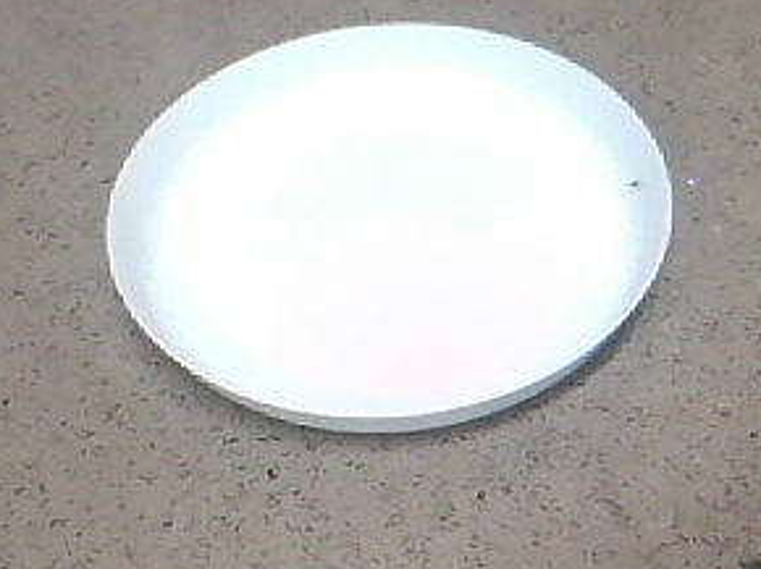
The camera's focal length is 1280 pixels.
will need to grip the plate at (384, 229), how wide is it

18.2 cm

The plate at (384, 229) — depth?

43.4 cm

